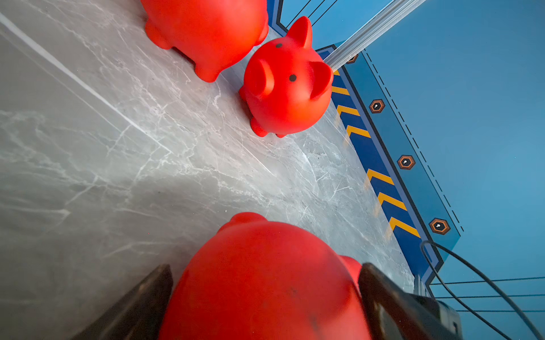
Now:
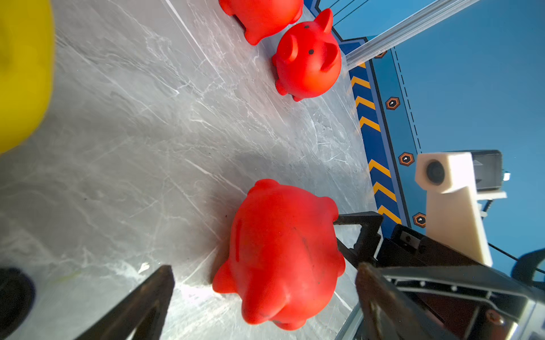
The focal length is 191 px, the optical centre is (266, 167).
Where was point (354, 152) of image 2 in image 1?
[353, 170]
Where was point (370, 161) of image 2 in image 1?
[367, 171]
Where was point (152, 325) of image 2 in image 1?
on the gripper
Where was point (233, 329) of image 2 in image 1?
out of view
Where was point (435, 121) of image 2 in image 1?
[427, 117]
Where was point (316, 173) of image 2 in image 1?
[324, 221]
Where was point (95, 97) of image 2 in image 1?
out of view
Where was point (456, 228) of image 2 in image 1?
out of view
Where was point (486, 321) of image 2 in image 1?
moved
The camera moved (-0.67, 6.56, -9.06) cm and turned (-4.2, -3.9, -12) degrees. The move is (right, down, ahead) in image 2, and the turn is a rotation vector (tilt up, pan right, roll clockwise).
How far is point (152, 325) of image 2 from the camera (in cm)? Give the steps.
Same point in image 1: it moves with the camera, so can't triangulate
Depth ≈ 7.9 cm
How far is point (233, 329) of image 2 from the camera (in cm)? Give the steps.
Same point in image 1: out of view, so can't triangulate
Depth ≈ 19.3 cm
